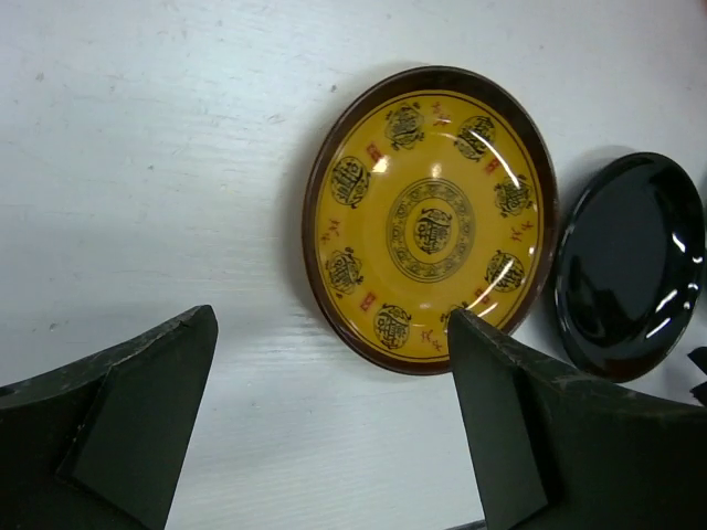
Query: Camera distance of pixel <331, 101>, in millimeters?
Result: 198 millimeters.
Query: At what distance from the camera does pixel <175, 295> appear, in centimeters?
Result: 18.2 centimeters.
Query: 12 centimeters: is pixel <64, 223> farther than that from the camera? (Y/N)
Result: Y.
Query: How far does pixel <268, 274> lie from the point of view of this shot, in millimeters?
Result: 198 millimeters.
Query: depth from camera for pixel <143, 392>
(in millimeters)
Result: 100 millimeters.
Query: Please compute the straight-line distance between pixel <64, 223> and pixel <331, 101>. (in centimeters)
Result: 12.2 centimeters.
